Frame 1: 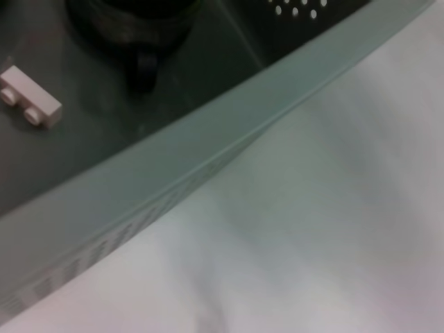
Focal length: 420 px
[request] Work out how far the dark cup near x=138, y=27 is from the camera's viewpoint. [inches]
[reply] 8.7
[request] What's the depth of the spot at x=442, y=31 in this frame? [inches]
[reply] 15.3
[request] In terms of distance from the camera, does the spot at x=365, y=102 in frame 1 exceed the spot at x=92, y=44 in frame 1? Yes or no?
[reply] Yes.
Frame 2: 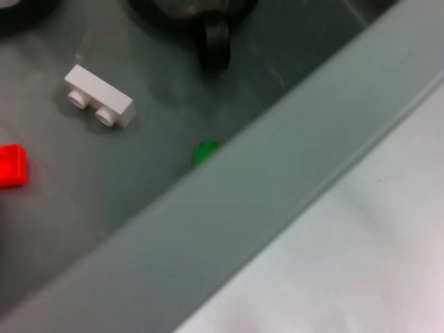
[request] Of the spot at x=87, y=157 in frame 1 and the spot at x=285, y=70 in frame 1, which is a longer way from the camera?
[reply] spot at x=87, y=157 in frame 1
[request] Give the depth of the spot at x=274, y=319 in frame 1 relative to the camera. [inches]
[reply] 9.5
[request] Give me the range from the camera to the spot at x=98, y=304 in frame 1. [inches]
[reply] 8.4
